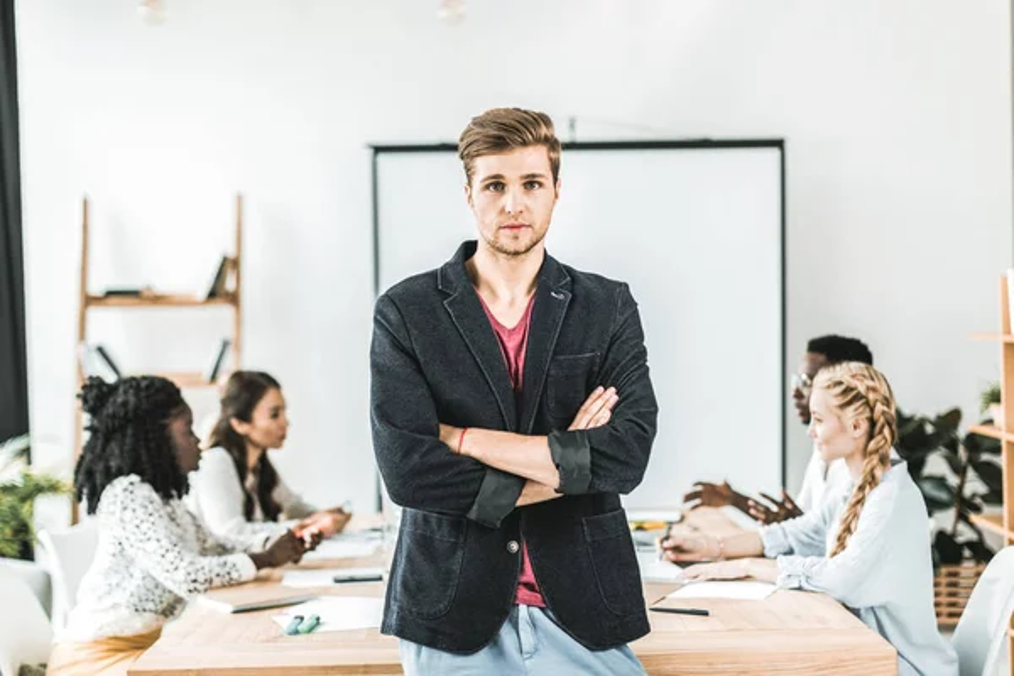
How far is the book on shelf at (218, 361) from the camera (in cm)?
446.9
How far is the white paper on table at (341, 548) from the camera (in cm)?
309.0
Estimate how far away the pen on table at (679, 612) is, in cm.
227.3
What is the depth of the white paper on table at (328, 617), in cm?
233.2
